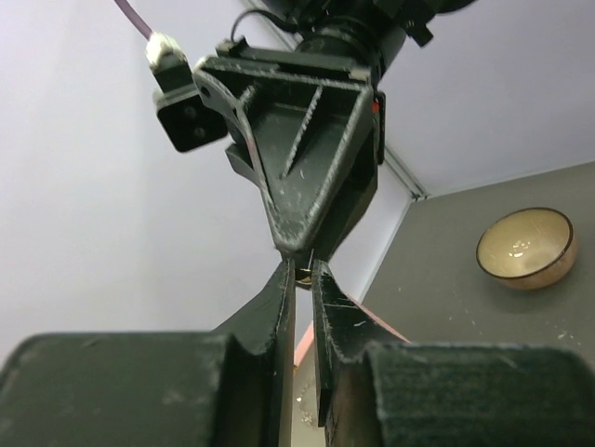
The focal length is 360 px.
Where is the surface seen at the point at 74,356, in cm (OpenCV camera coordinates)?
(-2.1, 1.2, 3.3)

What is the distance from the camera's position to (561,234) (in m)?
0.509

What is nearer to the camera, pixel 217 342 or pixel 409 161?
pixel 217 342

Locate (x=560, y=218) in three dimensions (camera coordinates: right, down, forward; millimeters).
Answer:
(362, -8, 504)

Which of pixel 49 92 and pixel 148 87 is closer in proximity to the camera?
pixel 49 92

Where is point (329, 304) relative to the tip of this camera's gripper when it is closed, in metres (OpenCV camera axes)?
(0.006, 0.002, -0.053)

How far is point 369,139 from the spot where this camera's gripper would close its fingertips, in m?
0.081

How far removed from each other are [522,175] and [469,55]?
25.3cm

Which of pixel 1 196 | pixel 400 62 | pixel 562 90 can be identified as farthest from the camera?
pixel 400 62

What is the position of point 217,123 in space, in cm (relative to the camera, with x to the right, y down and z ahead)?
(-6.2, -7.3, 26.3)

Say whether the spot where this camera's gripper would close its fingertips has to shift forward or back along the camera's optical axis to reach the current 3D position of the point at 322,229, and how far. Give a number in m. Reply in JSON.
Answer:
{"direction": "forward", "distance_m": 0.030}

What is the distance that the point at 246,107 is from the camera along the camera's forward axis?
18.3 centimetres

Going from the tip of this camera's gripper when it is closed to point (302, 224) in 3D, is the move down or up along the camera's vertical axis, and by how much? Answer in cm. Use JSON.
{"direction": "up", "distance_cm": 1.9}

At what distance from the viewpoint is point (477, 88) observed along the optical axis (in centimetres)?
69.2

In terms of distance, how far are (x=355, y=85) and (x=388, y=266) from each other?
0.691 meters

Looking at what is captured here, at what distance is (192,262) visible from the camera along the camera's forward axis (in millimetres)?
647

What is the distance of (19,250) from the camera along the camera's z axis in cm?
51.3

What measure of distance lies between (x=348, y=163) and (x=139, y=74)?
61.3cm

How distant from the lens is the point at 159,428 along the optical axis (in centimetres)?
2.9

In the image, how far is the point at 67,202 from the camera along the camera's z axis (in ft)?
1.815

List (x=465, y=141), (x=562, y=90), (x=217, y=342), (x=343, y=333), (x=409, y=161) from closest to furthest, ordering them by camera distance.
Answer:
(x=217, y=342), (x=343, y=333), (x=562, y=90), (x=465, y=141), (x=409, y=161)

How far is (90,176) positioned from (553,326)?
2.321 ft

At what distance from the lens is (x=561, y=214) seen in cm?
50.1

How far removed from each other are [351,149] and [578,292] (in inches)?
18.99

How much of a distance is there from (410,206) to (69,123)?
2.448 feet

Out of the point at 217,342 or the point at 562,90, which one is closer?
the point at 217,342

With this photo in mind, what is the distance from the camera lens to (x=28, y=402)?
31 millimetres
